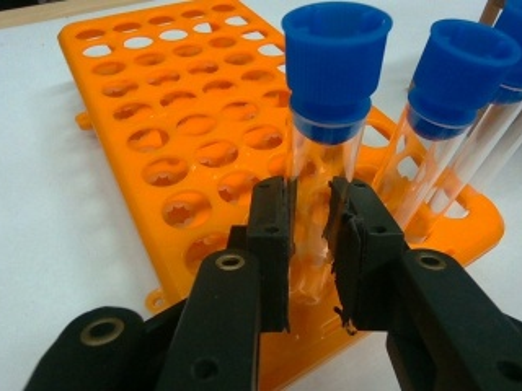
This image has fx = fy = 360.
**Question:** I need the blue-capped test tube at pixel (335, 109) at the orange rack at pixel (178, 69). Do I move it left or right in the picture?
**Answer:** left

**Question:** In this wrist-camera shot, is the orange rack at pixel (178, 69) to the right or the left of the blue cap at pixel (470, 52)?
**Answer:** left

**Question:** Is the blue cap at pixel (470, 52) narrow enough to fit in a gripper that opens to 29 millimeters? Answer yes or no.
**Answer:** Yes

